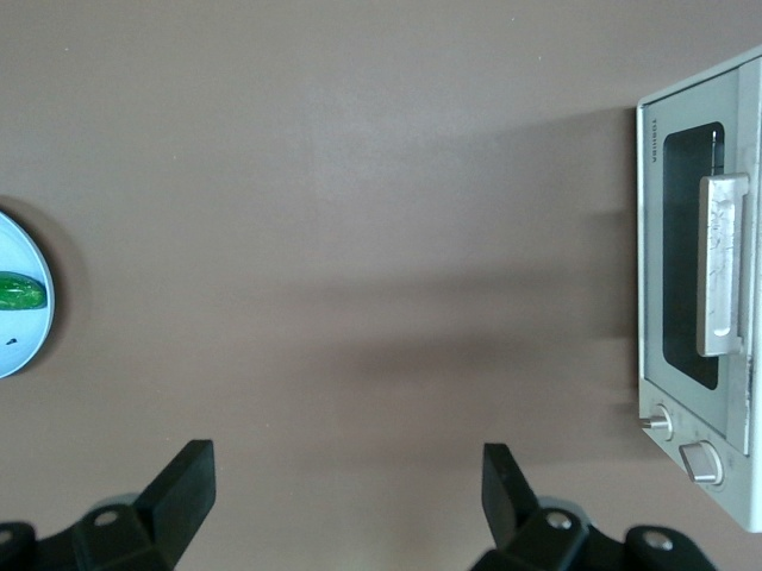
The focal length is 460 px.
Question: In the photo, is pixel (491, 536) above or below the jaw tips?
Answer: Pixel (491, 536) appears below the jaw tips in the photo.

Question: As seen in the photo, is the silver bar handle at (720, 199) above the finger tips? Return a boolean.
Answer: True.

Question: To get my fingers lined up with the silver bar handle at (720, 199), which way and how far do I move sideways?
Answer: Should be 245 mm right.

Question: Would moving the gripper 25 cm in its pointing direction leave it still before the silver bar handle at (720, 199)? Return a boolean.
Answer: False

